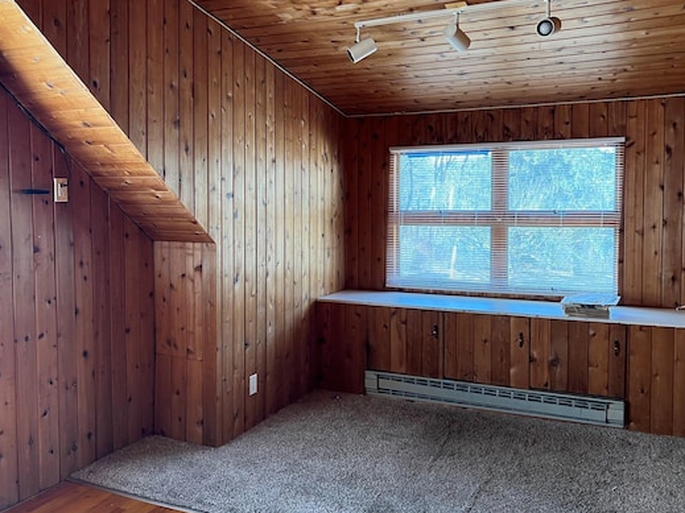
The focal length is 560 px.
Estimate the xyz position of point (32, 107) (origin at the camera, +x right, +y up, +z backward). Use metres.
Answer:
(-1.45, 0.70, -2.64)

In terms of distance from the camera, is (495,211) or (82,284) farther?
(495,211)

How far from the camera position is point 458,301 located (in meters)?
4.32

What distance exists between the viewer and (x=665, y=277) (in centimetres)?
391

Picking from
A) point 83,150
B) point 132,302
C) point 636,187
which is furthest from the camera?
point 636,187

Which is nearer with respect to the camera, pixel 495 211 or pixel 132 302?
pixel 132 302

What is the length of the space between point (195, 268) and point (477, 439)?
1982mm

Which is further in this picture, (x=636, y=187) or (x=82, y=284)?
(x=636, y=187)

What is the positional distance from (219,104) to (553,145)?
2.45 meters

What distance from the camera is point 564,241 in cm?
420

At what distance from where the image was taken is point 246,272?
3.55 m

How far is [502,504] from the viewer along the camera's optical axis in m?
2.68

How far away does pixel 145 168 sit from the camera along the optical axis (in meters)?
2.79

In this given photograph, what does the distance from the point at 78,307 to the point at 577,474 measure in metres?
2.78

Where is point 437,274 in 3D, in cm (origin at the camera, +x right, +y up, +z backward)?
(78, -15, -462)

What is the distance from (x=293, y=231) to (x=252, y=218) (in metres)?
0.53

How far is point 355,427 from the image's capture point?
143 inches

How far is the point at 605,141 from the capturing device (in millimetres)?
3989

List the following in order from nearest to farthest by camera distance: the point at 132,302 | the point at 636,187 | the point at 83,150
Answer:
the point at 83,150
the point at 132,302
the point at 636,187

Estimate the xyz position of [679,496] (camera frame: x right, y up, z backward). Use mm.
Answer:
(1631, -1162, -2735)

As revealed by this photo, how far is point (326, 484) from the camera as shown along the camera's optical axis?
114 inches

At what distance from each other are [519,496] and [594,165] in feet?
8.10

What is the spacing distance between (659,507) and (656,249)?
6.29 ft
